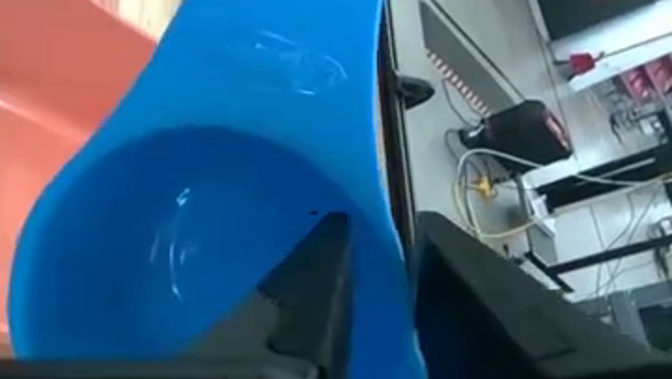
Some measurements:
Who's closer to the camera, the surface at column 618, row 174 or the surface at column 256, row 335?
surface at column 256, row 335
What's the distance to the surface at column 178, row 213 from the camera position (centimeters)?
12.9
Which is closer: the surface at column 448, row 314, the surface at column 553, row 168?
surface at column 448, row 314
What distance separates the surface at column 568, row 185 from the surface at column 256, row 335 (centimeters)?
404.2
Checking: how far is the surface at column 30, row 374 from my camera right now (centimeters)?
3.5
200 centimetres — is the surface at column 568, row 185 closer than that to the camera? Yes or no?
no
